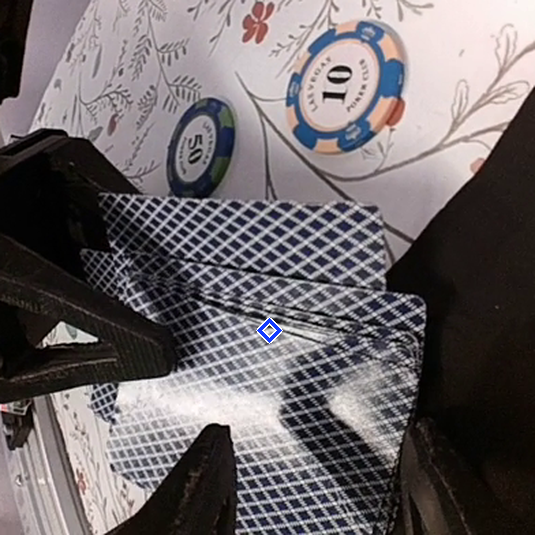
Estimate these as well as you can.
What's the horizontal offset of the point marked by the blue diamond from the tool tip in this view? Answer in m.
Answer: left 0.012 m
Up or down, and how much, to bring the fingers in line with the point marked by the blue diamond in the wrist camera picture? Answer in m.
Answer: up 0.012 m
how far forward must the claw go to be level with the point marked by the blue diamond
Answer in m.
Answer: 0.025 m
